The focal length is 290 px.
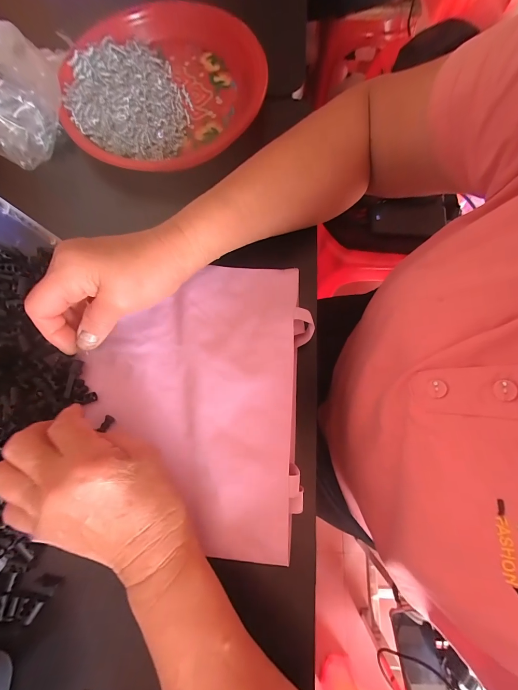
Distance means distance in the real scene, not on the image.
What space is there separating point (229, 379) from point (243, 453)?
6.2 centimetres

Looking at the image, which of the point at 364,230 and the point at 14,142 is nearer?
the point at 14,142

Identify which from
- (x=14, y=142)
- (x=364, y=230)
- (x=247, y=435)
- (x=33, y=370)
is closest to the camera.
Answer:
(x=247, y=435)

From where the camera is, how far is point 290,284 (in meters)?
0.289

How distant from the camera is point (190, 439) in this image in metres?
0.254

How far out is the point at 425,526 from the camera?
201 mm

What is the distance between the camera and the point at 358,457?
0.986 feet

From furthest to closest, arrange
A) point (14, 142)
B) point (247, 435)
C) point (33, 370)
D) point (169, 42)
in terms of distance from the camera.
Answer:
point (169, 42) → point (14, 142) → point (33, 370) → point (247, 435)

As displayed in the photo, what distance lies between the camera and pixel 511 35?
0.178 metres

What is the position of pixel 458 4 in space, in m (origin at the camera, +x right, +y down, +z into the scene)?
(0.866, -1.480, 1.302)

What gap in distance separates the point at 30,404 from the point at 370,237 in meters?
0.618

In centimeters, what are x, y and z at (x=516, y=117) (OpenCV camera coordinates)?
(15.2, -13.4, 17.6)

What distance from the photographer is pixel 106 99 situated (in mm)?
340

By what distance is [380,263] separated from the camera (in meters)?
0.625

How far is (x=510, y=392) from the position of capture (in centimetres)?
17.5

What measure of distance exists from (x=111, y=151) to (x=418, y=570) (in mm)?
485

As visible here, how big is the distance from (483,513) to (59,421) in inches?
10.92

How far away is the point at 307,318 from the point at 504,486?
17.1 centimetres

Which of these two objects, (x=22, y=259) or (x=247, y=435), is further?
(x=22, y=259)

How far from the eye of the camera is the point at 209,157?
0.332 meters

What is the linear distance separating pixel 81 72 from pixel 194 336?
352mm

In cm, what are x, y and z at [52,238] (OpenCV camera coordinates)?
(-20.1, -10.4, 28.6)

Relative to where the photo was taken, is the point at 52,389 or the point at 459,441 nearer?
the point at 459,441
